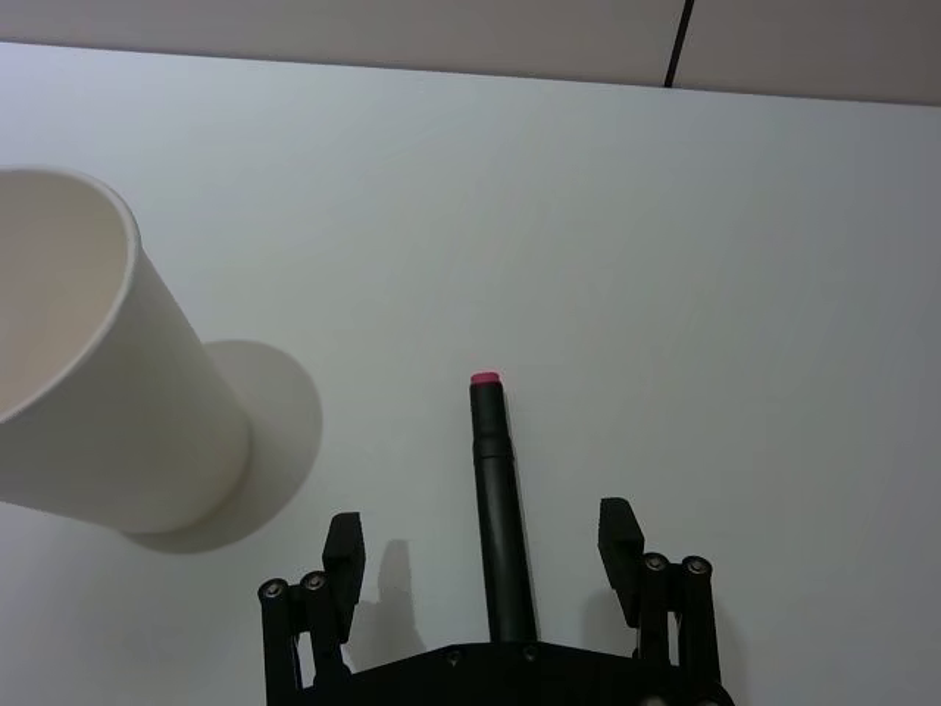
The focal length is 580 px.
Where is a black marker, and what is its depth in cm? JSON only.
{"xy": [510, 617], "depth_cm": 20.5}
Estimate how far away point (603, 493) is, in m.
0.248
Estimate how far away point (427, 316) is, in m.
0.293
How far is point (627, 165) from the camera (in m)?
0.332
